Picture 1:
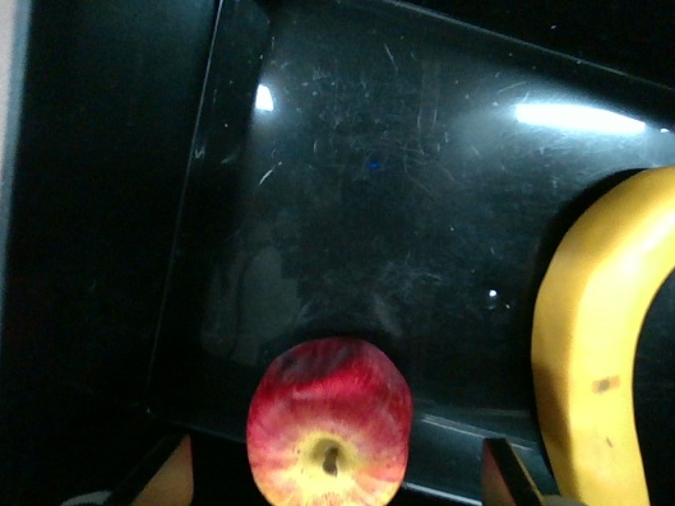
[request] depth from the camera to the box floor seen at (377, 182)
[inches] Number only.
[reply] 8.7
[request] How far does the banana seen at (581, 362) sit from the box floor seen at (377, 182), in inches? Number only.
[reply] 4.5
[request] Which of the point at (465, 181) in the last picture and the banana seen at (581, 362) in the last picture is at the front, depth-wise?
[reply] banana seen at (581, 362) in the last picture
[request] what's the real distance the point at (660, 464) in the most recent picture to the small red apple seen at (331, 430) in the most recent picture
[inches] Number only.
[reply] 7.1
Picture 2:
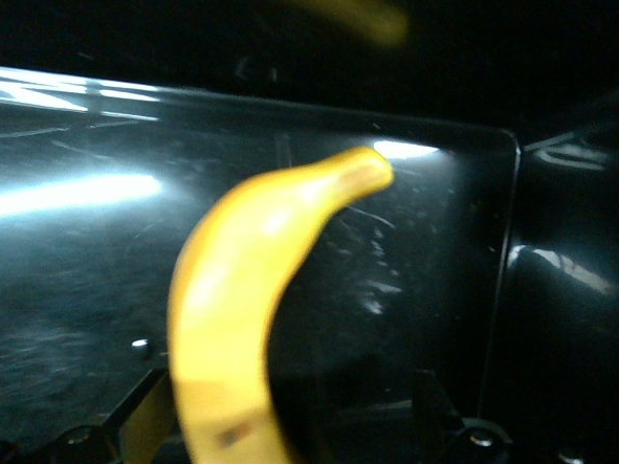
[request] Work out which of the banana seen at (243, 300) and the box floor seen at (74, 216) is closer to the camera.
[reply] banana
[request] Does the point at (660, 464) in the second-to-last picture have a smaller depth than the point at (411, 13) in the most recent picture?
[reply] nope
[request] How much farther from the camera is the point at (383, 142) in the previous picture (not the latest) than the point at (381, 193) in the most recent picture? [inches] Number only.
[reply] 1.9
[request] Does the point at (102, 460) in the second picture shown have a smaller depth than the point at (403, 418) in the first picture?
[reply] yep
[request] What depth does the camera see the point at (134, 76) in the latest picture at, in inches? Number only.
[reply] 6.3
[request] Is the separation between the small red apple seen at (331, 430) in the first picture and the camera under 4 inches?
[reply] nope
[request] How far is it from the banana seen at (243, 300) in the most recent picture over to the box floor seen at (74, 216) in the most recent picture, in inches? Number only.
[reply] 3.4
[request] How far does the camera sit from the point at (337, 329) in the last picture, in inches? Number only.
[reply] 6.8
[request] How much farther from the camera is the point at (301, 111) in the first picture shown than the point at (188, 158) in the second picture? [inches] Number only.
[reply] 2.1
